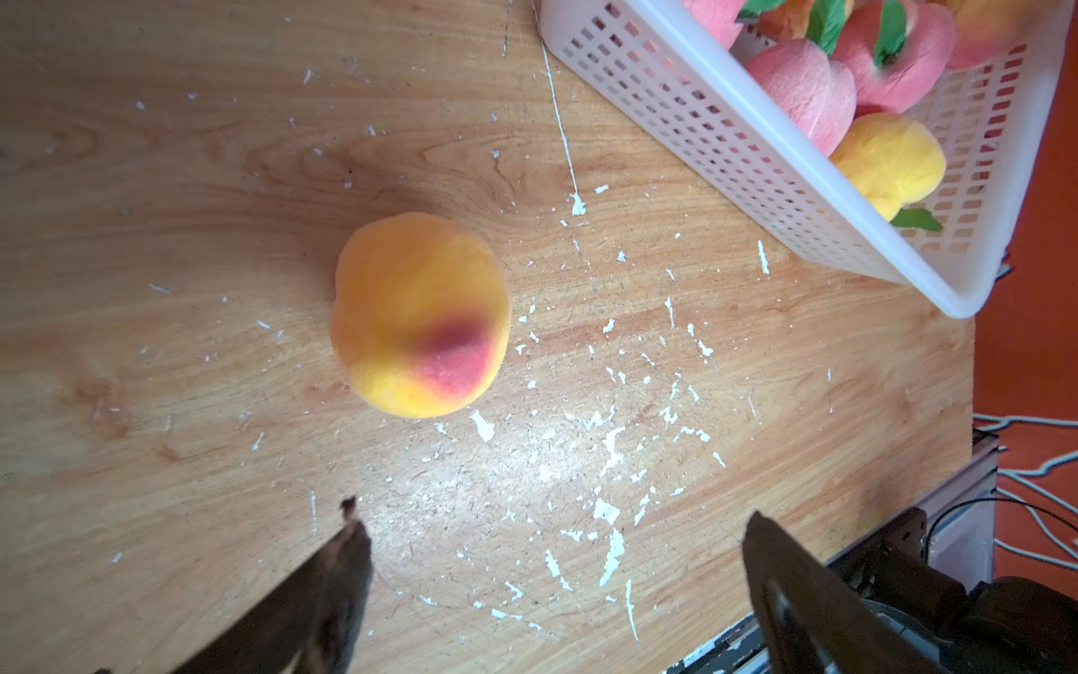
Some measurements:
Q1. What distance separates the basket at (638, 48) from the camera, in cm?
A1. 16.6 cm

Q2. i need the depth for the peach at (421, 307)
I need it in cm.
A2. 13.2 cm

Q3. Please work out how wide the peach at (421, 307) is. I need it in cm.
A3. 6.7 cm

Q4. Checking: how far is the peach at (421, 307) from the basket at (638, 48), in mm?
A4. 142 mm

